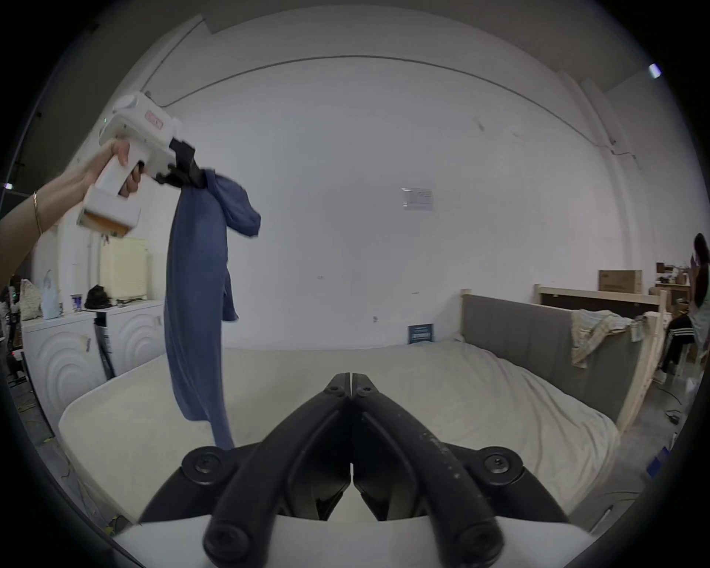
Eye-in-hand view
Which is farther away in this picture, the point at (310, 391) or the point at (378, 233)? -> the point at (378, 233)
Camera-to-point at (248, 117) range? -> 4.0 ft
How far away does the point at (357, 247) sit from the point where this was shot? -> 4.3 ft
Of the point at (382, 146) and the point at (288, 360), which is a longer way from the camera? -> the point at (382, 146)
Length of the straight line joining the point at (248, 117) and the point at (288, 360)? -> 6.2 ft
Find the real distance, not the image one, between the point at (378, 233) and the point at (430, 303). -> 1.9 ft
